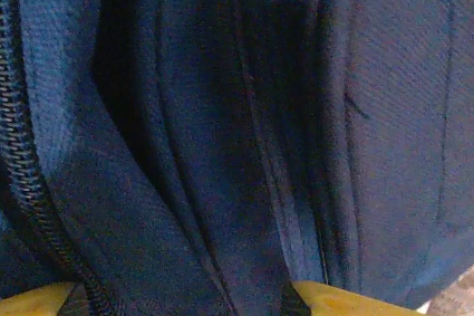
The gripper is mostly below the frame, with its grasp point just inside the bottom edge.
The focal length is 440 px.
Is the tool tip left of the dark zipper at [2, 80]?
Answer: no
